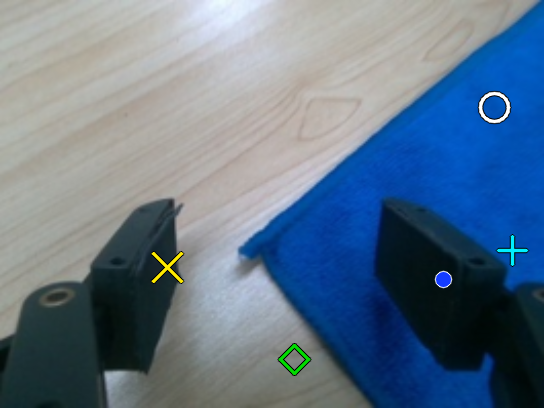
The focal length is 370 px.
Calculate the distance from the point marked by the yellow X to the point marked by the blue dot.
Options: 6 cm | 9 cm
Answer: 6 cm
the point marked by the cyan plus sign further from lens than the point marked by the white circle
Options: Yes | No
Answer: No
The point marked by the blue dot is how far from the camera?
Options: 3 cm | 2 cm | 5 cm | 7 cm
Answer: 7 cm
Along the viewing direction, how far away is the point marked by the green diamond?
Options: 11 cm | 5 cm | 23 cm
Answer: 11 cm
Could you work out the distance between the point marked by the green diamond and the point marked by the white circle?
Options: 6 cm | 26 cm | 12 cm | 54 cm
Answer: 12 cm
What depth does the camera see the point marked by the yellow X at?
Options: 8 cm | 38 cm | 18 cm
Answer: 8 cm
